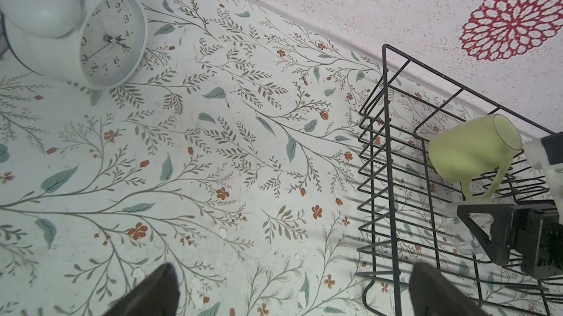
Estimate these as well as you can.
how far to strafe and how far to raise or lower to aim at the white twin-bell alarm clock
Report lengths in centimetres.
18.4 cm left, 7.4 cm up
how far sideways is the dish rack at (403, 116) from the tool tip
Report lengths in centimetres.
19.4 cm right
How big is the sideways gap from the hand to the lime-green mug, and which way (centimetres)?
26.1 cm right
How far does the arm still need to advance before the fingertips are even with the dish rack (centimetres)?
around 37.1 cm
What's the depth of the lime-green mug in this frame (centimetres)?
around 36.1 cm
Is the white twin-bell alarm clock still farther away than 30 cm along the line the tool tip is pointing?
no
